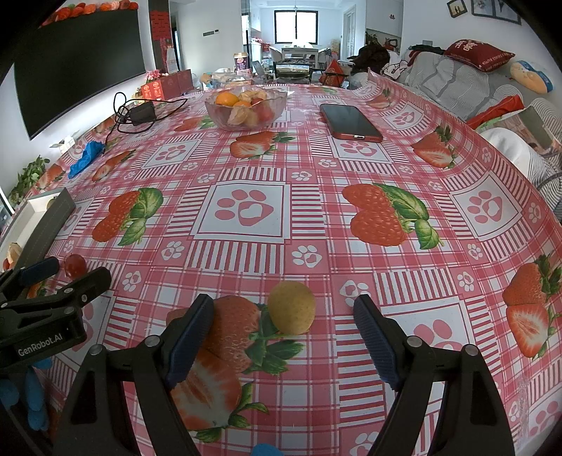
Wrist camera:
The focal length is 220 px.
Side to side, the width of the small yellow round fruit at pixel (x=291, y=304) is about 0.024 m.
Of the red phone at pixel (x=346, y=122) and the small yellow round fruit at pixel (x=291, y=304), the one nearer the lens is the small yellow round fruit.
